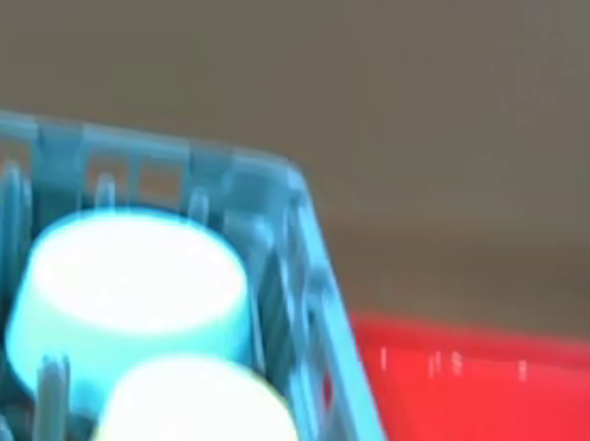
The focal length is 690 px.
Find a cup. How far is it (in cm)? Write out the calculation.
Position in the image: (130, 297)
Opposite edges: (7, 344), (239, 260)
Size in pixels = √((239 - 7)² + (344 - 260)²) = 247 px
Real size ≈ 11.4 cm
Distance = focal length · real size / size in pixels = 690 · 11.4 / 247 = 31.8 cm
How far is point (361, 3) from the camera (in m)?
0.554
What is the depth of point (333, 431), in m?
0.268
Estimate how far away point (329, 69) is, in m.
0.581
